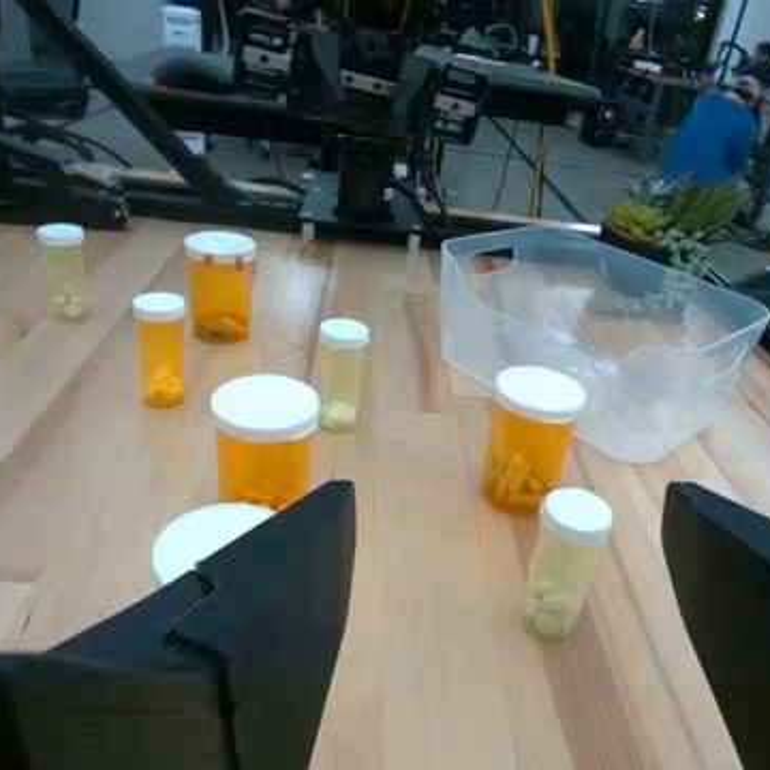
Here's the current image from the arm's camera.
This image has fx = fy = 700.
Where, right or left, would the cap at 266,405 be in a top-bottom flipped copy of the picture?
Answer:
Left
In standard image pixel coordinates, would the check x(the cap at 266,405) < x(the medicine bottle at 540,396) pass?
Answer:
Yes
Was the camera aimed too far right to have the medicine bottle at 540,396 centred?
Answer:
No
